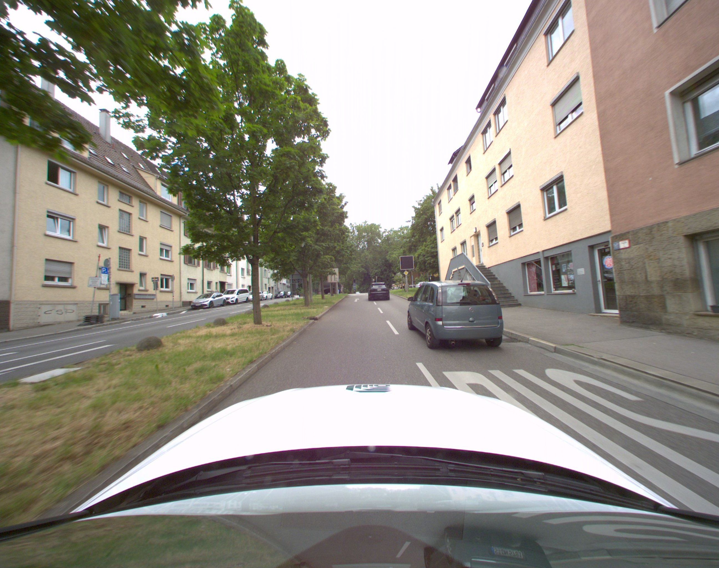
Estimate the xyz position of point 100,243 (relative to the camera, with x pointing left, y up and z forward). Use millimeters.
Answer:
(19030, 2733, 19396)

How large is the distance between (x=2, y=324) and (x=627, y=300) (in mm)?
25975

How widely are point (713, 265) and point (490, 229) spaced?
37.1 feet

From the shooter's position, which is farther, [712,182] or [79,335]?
[79,335]

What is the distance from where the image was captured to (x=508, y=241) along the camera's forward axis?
1397cm

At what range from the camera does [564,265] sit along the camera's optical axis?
1030cm

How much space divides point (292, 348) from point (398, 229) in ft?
209

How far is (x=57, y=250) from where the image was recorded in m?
16.4

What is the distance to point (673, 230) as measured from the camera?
5555 millimetres

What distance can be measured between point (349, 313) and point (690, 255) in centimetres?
1155

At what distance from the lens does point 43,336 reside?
1264cm

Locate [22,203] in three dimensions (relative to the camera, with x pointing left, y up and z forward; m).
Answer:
(18.81, 4.30, 14.82)

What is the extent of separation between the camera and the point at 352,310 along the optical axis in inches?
623

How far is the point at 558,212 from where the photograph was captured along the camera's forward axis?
32.8ft

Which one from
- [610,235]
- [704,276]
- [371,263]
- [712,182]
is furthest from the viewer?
[371,263]

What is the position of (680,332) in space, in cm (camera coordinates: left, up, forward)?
(-649, -102, 553)

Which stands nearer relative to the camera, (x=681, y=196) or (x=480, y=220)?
(x=681, y=196)

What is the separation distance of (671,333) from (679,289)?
0.93 m

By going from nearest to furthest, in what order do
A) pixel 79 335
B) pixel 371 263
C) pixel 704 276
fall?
pixel 704 276, pixel 79 335, pixel 371 263

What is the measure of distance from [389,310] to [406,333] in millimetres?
7247

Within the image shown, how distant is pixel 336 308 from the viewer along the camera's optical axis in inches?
702

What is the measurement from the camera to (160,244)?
2520cm

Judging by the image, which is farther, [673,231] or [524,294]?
[524,294]
